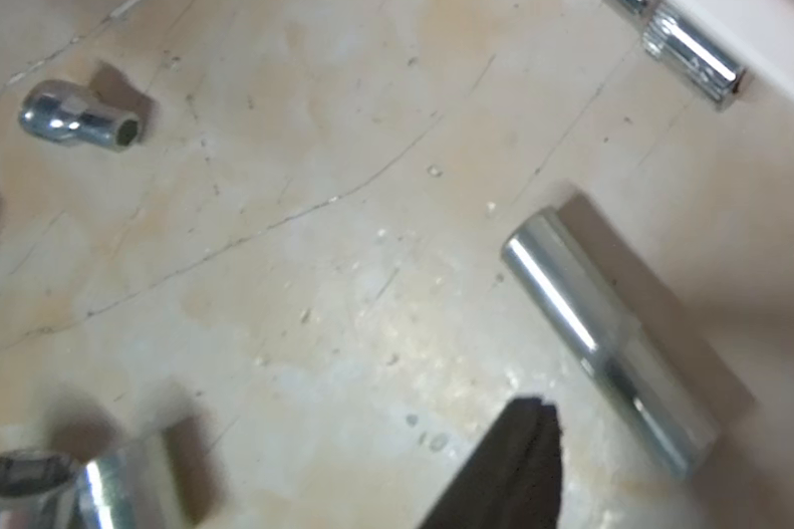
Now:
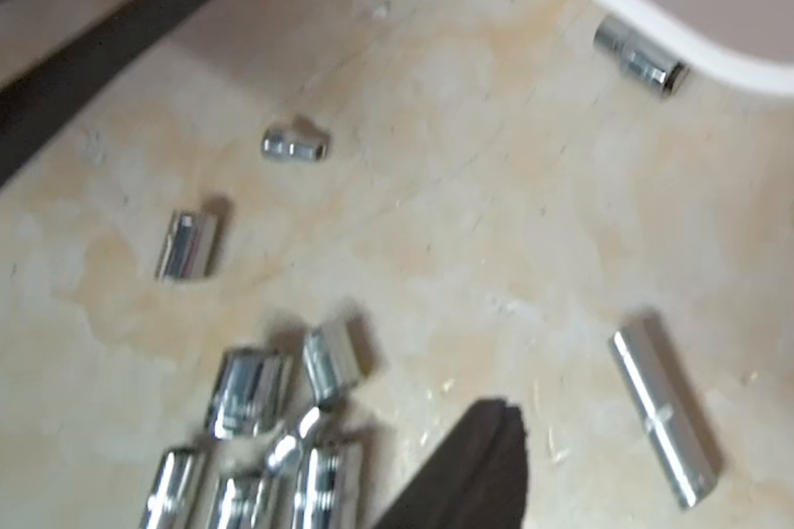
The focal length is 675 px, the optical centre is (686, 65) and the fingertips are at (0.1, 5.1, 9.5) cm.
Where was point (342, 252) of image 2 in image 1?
[168, 304]
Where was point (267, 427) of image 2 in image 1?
out of view
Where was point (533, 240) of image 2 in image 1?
[480, 323]
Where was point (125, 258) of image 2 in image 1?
out of view
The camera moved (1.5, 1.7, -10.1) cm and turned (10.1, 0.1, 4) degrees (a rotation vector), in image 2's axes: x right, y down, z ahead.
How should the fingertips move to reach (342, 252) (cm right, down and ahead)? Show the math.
Same point in image 1: (168, 304)
Lens distortion: small
With the camera's turn undone = (168, 304) rotated by (-10.1, -0.1, -4) degrees = (144, 489)
Shift in y = 489 - 252 = 237 px
Pixels from centre = 489 - 65 = 424 px
Depth = (focal length × move down - pixels from centre × move ahead) / shift = (675 × 1.7 - 424 × (-10.1)) / 237 = (1147.5 - (-4282.4)) / 237 = 5429.9 / 237 = 22.9 cm
Right of the camera ≈ -11.7 cm
Down from the camera ≈ 5.9 cm
From the fingertips = (right, down, depth) - fingertips = (-11.7, 5.9, 22.9) - (0.1, 5.1, 9.5) = (-11.8, 0.8, 13.4) cm
Would closing now pinch that exact spot? no
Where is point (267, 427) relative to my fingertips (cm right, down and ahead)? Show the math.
Same point in image 1: out of view, so can't triangulate
Depth by eye ≈ 20.4 cm
Right of the camera ≈ -12.7 cm
Down from the camera ≈ 10.2 cm
From the fingertips = (right, down, depth) - fingertips = (-12.7, 10.2, 20.4) - (0.1, 5.1, 9.5) = (-12.8, 5.1, 10.9) cm
Would closing now pinch that exact spot? no
